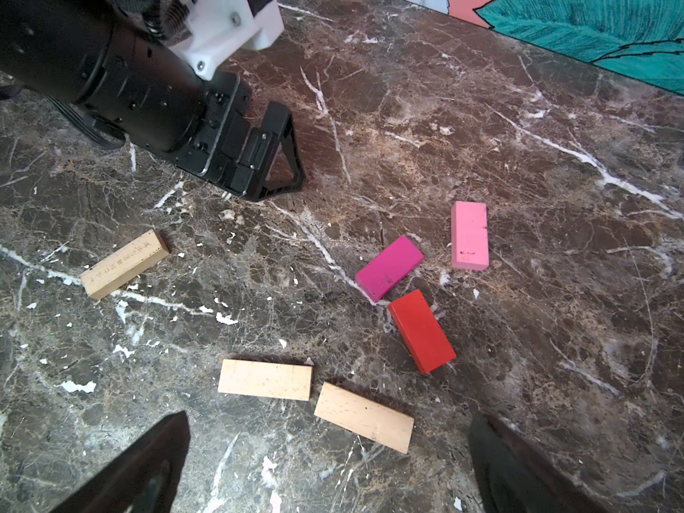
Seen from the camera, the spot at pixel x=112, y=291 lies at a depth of 26 cm.
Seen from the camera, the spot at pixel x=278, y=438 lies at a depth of 23 cm.
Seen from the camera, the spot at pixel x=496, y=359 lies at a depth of 26 cm.
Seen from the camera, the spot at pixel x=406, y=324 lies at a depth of 25 cm.
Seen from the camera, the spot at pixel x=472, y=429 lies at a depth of 10 cm.
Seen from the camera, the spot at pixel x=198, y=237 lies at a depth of 29 cm.
